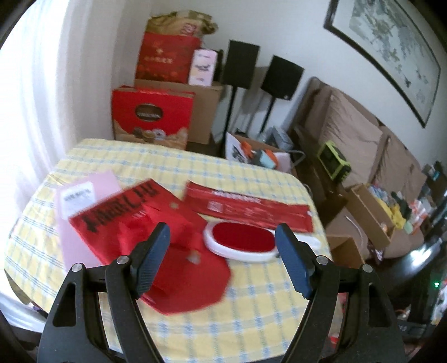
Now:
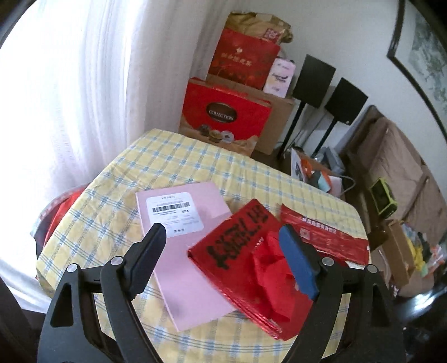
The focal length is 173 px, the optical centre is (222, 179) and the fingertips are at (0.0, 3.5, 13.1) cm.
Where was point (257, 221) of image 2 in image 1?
[143, 196]
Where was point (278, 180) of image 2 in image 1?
[191, 160]
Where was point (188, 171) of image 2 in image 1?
[104, 168]
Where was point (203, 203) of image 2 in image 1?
[101, 188]
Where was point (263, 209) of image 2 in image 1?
[156, 186]
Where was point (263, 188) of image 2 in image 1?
[173, 170]
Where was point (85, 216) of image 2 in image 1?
[30, 218]
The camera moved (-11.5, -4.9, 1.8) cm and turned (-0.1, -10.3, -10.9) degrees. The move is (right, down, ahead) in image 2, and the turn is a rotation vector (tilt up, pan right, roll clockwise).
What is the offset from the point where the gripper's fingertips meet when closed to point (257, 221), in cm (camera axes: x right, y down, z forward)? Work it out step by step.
Match in image 1: (143, 196)
Lens distortion: too large to triangulate
Estimated depth ~ 21.4 cm
Right of the camera ~ 4.5 cm
Down from the camera ~ 5.3 cm
From the fingertips = (right, down, depth) - fingertips = (4.5, 5.3, 21.4) - (0.0, 3.5, 13.1) = (4.5, 1.8, 8.3) cm
If I closed now, would that point be between the fingertips? no
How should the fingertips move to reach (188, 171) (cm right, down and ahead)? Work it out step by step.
Match in image 1: (104, 168)
Lens distortion: too large to triangulate
Estimated depth ~ 31.4 cm
Right of the camera = (x - centre x) * depth / focal length = (188 - 222) * 31.4 / 173 = -6.2 cm
Down from the camera = (y - centre y) * depth / focal length = (171 - 179) * 31.4 / 173 = -1.5 cm
From the fingertips = (right, down, depth) - fingertips = (-6.2, -1.5, 31.4) - (0.0, 3.5, 13.1) = (-6.2, -5.0, 18.3) cm
If I closed now, would that point be between the fingertips? no
